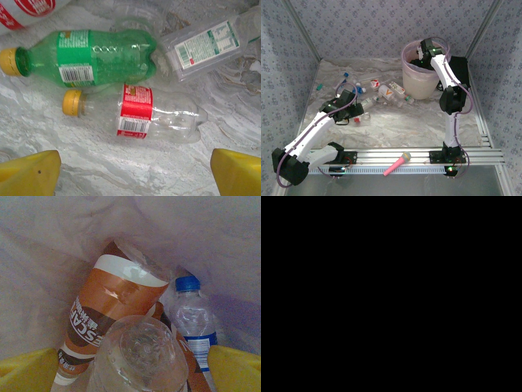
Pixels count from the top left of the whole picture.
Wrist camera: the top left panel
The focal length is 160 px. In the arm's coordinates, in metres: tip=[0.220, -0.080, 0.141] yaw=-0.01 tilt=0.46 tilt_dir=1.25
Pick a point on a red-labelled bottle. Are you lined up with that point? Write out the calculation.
Red-labelled bottle: at (28, 8)
Spot straight below the gripper: (124, 131)
Offset right in the picture ≈ -0.098 m
Offset up in the picture ≈ 0.128 m
Picture right, in the arm's axes = (cos(yaw), sin(yaw)) = (cos(-0.01), sin(-0.01)) = (1.000, -0.010)
Picture up, in the arm's axes = (-sin(yaw), cos(yaw)) = (0.010, 1.000)
Move = offset right × picture right + offset up × picture up = -0.098 × (1.000, -0.010) + 0.128 × (0.010, 1.000) = (-0.097, 0.129) m
Target = tip + move = (0.220, -0.080) + (-0.097, 0.129) = (0.123, 0.049) m
Distance to move = √((-0.097)² + 0.129²) = 0.161 m
Lined up (within 0.02 m)? 0.161 ≥ 0.02, so no
